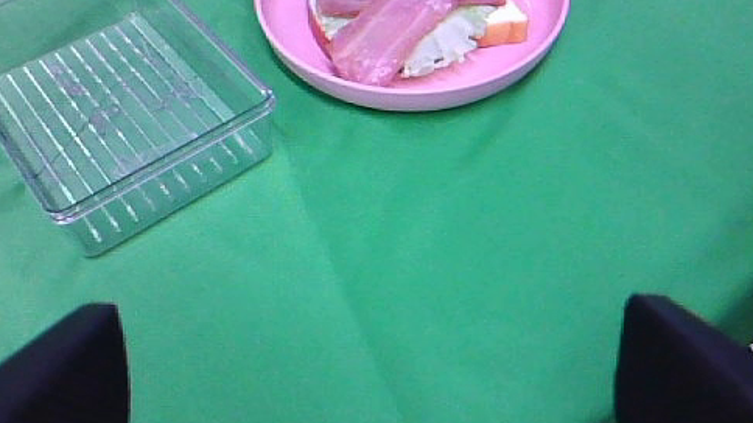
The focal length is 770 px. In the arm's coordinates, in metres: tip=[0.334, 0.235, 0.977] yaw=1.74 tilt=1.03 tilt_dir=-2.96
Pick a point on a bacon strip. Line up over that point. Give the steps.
Bacon strip: pixel (369, 48)
Going straight down, the gripper lands: below the picture
Offset right in the picture ≈ 0.001 m
Offset up in the picture ≈ 0.303 m
Picture right, in the arm's axes = (cos(yaw), sin(yaw)) = (cos(1.74), sin(1.74)) = (-0.168, 0.986)
Picture up, in the arm's axes = (-sin(yaw), cos(yaw)) = (-0.986, -0.168)
Move = offset right × picture right + offset up × picture up = 0.001 × (-0.168, 0.986) + 0.303 × (-0.986, -0.168) = (-0.299, -0.050) m
New position = tip + move = (0.334, 0.235) + (-0.299, -0.050) = (0.035, 0.185) m
Length of the move = √((-0.299)² + (-0.050)²) = 0.303 m
Lined up before the move (within 0.02 m)? 0.303 ≥ 0.02, so no
